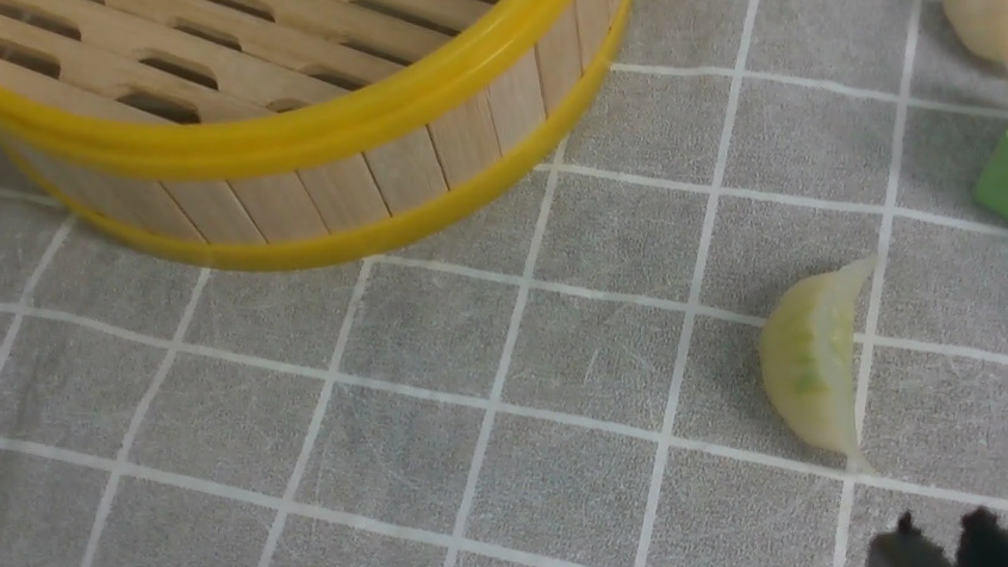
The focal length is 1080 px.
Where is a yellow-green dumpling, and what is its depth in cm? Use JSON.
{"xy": [807, 334], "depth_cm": 28.0}
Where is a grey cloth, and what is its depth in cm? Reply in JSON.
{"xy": [425, 467], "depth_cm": 30.0}
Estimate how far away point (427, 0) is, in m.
0.336
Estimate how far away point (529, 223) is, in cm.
32.7
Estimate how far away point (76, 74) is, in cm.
32.6
